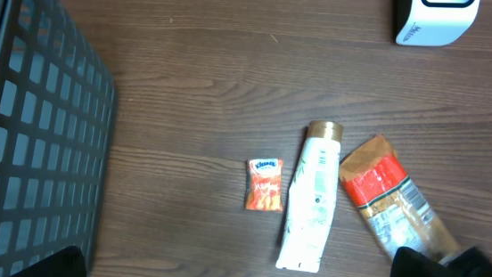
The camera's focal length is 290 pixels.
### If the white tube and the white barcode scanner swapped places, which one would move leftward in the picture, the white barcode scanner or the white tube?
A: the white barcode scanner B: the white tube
A

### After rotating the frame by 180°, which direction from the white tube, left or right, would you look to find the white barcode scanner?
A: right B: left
B

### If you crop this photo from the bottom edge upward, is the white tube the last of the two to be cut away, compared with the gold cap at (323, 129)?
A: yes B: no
B

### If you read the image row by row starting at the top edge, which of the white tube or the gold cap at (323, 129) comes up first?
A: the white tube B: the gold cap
B

